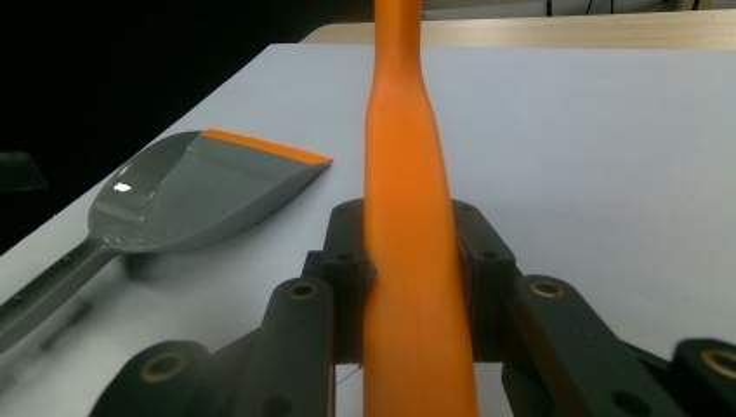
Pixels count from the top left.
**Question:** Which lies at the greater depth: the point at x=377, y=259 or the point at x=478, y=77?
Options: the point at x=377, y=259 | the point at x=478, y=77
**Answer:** the point at x=478, y=77

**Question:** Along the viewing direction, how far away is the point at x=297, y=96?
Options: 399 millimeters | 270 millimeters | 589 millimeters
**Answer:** 399 millimeters

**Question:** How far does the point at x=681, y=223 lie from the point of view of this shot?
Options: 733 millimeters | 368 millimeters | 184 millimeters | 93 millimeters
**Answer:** 184 millimeters

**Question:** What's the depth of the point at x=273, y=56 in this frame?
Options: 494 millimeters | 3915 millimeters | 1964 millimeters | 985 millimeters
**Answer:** 494 millimeters

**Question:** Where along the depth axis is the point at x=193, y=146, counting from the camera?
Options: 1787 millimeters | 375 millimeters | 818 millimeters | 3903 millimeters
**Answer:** 375 millimeters

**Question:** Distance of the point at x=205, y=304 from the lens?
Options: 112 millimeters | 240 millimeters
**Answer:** 240 millimeters

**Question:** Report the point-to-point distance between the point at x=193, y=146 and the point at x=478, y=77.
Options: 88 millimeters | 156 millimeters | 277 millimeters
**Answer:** 277 millimeters

